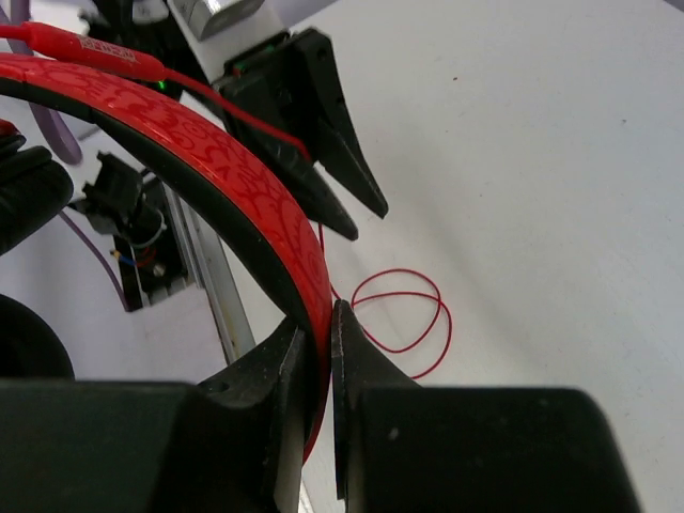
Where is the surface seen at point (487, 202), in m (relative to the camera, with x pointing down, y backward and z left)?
(-0.074, -0.512, -0.178)

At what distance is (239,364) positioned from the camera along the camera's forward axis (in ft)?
0.297

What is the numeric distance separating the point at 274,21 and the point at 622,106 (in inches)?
18.64

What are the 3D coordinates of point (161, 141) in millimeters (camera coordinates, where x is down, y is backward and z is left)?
(-28, -97, 42)

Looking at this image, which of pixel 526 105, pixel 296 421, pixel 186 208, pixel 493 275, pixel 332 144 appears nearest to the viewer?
pixel 296 421

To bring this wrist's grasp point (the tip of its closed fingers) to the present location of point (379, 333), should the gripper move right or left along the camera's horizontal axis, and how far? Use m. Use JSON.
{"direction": "right", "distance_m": 0.049}

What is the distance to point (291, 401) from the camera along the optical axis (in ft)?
0.284

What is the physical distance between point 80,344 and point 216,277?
22.3 centimetres

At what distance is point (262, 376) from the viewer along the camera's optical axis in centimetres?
8.3

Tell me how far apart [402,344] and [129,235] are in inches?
15.95

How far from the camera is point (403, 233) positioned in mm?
526

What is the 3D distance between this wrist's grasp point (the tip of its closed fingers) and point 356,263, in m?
0.378

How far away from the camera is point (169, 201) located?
0.645 m

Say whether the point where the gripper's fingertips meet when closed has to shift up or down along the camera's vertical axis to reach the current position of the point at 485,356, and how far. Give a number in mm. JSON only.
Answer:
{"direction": "down", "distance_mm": 82}

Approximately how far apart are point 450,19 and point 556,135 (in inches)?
11.12

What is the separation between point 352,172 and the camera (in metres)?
0.289

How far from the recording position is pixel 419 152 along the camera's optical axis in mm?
572

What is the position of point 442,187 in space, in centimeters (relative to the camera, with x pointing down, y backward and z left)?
(-9.7, -53.8, -12.9)

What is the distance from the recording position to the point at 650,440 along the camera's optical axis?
0.372m

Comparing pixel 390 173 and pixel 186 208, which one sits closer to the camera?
pixel 390 173

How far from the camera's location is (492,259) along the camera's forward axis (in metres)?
0.481

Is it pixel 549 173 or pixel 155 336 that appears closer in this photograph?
pixel 549 173

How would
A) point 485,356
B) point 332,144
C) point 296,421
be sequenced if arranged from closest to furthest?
point 296,421 < point 332,144 < point 485,356

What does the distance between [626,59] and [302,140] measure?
0.500 meters

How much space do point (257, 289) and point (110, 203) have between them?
0.684 feet

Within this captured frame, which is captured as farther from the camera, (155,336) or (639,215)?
(155,336)

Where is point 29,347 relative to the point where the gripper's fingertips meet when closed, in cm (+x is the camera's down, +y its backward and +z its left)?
(1.7, -1.5, 11.8)
